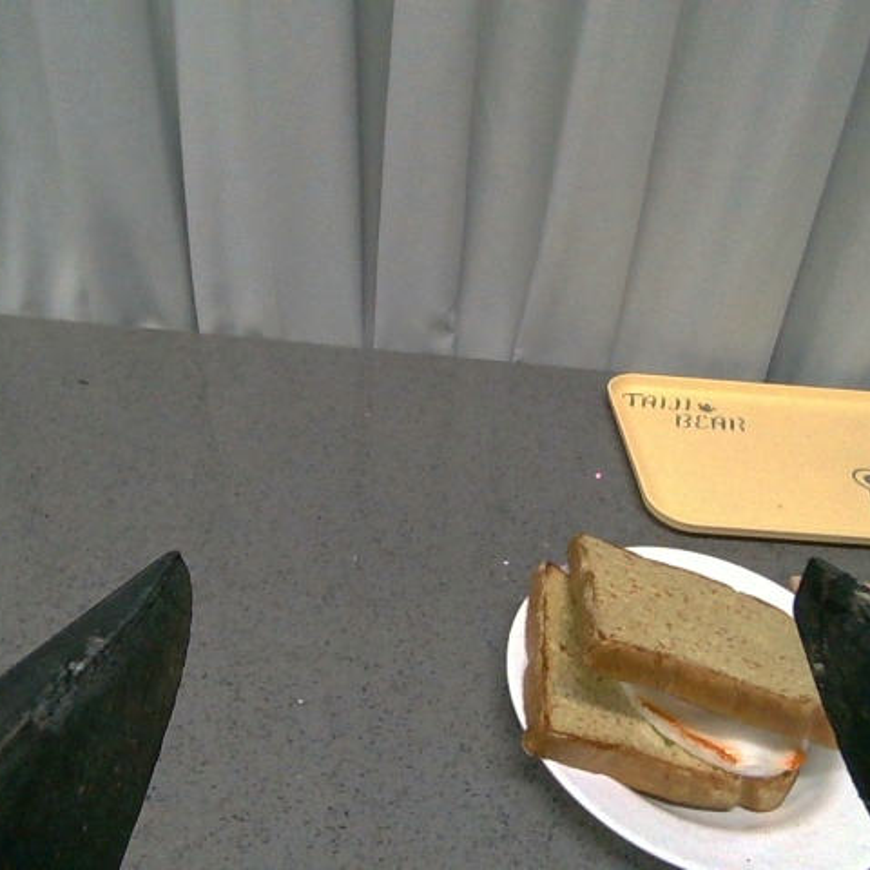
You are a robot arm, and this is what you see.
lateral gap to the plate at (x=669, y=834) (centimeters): right by 9.8
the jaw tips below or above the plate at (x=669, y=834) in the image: above
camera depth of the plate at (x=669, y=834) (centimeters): 31.2
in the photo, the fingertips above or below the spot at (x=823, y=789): above
